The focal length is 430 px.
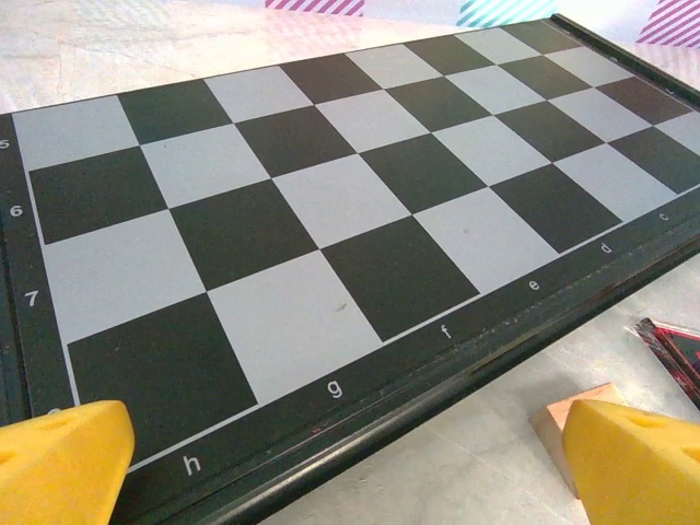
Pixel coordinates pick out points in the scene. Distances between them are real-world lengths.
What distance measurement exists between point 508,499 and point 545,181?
5.33 inches

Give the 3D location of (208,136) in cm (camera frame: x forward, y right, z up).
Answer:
(19.8, -6.2, 5.9)

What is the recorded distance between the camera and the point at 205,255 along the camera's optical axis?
15.3cm

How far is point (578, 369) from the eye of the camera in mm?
175

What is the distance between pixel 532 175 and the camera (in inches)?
7.89

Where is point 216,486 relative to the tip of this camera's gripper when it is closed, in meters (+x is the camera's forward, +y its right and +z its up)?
(0.014, -0.033, -0.020)

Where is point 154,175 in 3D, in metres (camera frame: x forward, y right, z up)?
(0.178, -0.079, 0.037)

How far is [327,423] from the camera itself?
119mm

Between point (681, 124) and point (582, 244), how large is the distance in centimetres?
13.7

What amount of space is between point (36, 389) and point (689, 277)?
27.8cm

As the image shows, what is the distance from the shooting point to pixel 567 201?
190 millimetres

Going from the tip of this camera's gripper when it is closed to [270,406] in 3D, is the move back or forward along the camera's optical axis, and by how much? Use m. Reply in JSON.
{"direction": "forward", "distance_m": 0.028}

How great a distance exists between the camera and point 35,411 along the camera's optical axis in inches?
4.49

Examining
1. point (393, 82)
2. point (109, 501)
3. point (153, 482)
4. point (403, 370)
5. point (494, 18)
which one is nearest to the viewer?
point (109, 501)

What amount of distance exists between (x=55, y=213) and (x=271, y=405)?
0.113 meters

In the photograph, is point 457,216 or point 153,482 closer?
point 153,482

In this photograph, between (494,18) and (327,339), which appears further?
(494,18)

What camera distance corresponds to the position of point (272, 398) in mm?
122

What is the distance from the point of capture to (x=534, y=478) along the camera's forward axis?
0.146m

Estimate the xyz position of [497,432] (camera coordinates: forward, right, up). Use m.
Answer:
(0.155, 0.056, -0.061)

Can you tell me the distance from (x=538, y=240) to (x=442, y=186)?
4.6 centimetres

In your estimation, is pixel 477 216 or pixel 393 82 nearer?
pixel 477 216

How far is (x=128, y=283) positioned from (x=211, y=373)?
0.148 feet

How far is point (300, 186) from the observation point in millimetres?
181

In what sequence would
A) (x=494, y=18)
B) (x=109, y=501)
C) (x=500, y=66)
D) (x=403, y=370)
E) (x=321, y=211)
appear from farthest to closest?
(x=494, y=18)
(x=500, y=66)
(x=321, y=211)
(x=403, y=370)
(x=109, y=501)

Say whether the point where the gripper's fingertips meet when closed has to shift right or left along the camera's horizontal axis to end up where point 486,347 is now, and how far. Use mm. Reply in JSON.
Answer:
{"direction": "right", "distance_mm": 45}

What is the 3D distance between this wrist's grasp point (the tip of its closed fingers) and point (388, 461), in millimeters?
62
